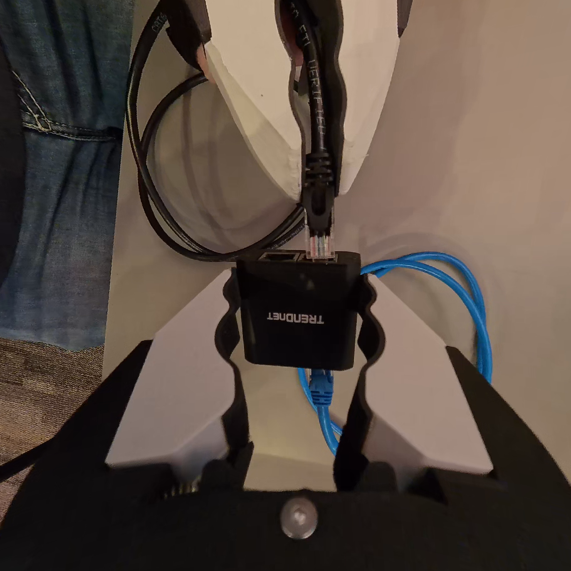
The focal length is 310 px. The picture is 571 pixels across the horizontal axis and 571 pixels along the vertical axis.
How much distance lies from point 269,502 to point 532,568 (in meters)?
0.04

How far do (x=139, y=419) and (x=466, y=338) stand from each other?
0.25 metres

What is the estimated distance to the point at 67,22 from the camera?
0.29 metres

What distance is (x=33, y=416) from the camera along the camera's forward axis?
3.623ft

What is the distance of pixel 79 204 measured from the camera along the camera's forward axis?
32.1 cm

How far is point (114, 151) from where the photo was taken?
1.143 feet

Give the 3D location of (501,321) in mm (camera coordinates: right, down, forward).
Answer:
(173, 31, 240)

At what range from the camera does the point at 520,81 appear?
23.0cm

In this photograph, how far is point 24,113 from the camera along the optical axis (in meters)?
0.28

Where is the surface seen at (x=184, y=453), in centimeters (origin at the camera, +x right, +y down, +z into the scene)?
(-2.0, 3.5, 6.2)

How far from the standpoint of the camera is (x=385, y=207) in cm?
24.7

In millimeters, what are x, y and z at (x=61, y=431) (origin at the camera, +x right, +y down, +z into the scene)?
(-48, 32, 66)

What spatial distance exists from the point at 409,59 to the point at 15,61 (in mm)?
314

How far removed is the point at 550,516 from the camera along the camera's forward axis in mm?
49

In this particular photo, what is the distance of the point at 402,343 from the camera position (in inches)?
3.51
